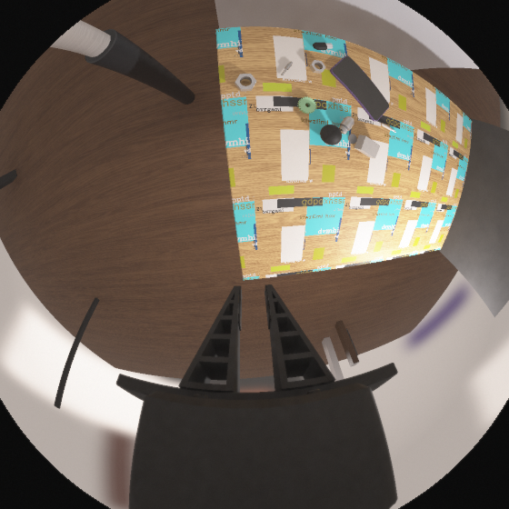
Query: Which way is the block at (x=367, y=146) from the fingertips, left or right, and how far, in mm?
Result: About 244 mm to the right.
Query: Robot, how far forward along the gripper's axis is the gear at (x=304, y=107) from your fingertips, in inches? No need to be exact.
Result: Close to 10 in.
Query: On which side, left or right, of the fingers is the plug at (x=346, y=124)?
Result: Right!
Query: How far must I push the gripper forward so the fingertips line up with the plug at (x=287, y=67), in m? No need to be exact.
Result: 0.26 m in the pointing direction.
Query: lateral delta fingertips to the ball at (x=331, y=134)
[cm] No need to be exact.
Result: 15 cm to the right, roughly.
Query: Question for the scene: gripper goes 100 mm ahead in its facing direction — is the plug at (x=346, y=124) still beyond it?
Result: yes
